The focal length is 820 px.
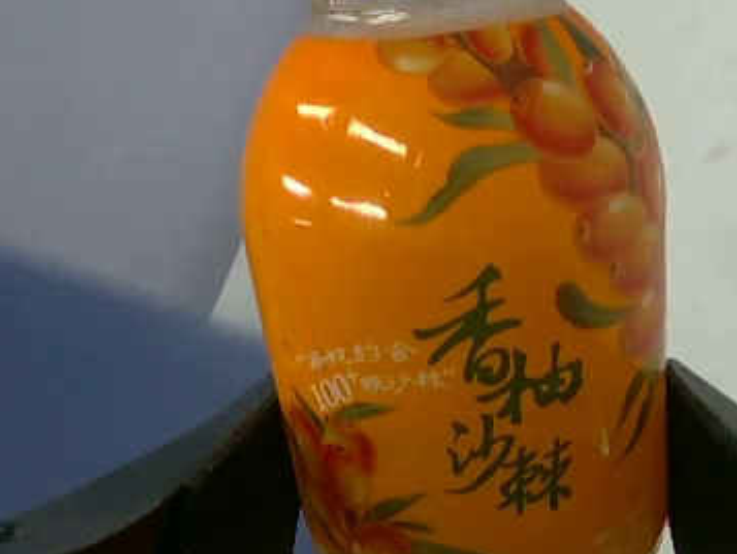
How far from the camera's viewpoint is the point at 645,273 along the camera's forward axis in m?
0.105

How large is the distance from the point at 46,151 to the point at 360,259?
2.218 ft

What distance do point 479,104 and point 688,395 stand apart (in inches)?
2.16

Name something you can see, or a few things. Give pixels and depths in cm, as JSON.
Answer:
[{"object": "bottle", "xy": [459, 309], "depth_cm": 9.8}]

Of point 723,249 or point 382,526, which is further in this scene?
point 723,249

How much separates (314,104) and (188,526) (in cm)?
4.9

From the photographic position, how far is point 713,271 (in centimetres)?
33.4

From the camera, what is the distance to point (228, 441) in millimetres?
105

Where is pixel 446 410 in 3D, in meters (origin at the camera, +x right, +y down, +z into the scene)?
(0.010, 0.017, 0.103)

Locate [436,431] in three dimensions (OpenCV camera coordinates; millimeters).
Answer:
(9, 20, 104)

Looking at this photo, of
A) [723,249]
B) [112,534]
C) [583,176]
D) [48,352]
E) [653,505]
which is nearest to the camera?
[112,534]

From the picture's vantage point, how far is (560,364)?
102 mm

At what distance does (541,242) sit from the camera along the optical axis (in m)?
0.096

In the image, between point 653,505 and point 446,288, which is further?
point 653,505

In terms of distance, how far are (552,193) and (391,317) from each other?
2.4cm

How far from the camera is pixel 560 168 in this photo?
9.5cm

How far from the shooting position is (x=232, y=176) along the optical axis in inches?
31.11

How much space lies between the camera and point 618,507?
113mm
